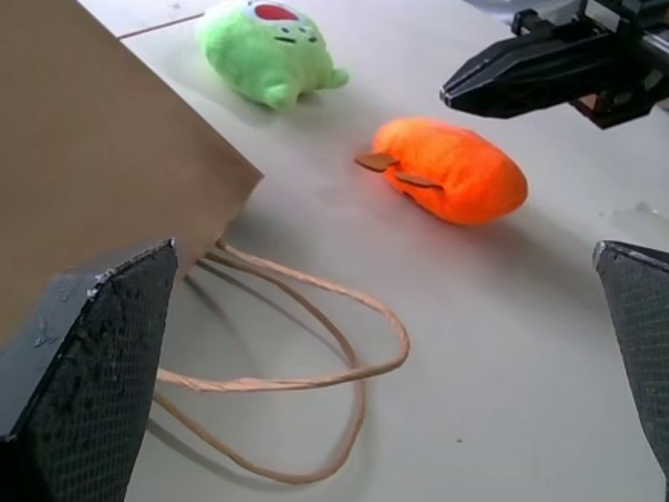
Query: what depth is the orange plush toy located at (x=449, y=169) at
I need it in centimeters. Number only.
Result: 33.4
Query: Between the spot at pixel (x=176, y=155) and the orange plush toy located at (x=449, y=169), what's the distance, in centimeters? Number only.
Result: 14.8
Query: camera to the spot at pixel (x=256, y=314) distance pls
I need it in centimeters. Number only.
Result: 26.4
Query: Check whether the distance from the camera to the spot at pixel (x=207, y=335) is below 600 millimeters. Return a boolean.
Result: True
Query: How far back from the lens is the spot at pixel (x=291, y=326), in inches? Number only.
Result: 10.5
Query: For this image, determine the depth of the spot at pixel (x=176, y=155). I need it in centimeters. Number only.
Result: 27.7
